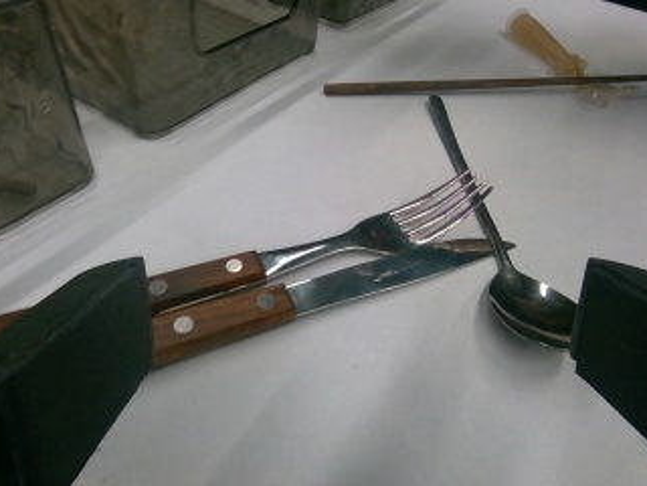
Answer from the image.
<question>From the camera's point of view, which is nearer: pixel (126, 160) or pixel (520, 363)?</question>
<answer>pixel (520, 363)</answer>
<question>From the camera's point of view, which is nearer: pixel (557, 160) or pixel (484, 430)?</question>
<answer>pixel (484, 430)</answer>
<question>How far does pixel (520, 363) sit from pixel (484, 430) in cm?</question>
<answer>approx. 3.2 centimetres</answer>
